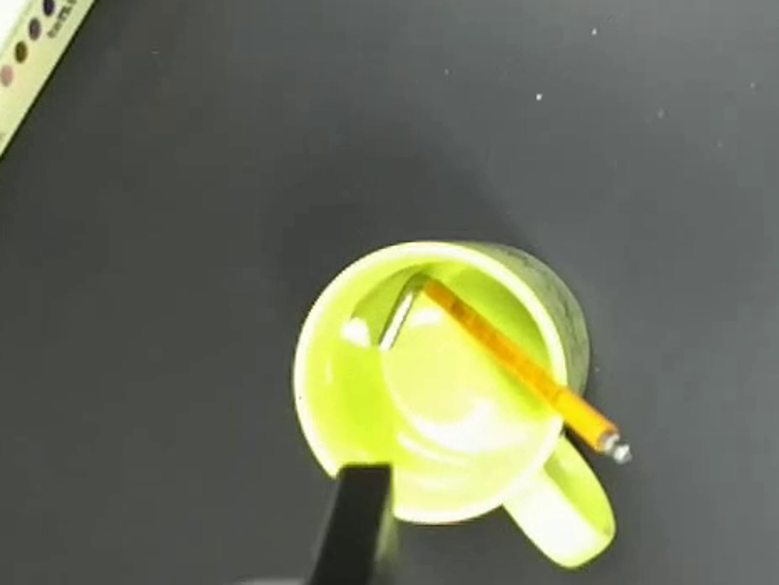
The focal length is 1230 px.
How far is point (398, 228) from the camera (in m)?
0.469
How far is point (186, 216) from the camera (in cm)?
48.2
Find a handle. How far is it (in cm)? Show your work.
Location: (559, 508)
Endpoints: (536, 474), (601, 550)
Size in pixels = √((601 - 536)² + (550 - 474)²) = 100 px
Actual size ≈ 3.4 cm
Depth = focal length · actual size / size in pixels = 1230 · 3.4 / 100 = 41.8 cm
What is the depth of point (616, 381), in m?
0.464
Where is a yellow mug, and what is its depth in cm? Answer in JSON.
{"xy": [418, 405], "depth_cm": 46.4}
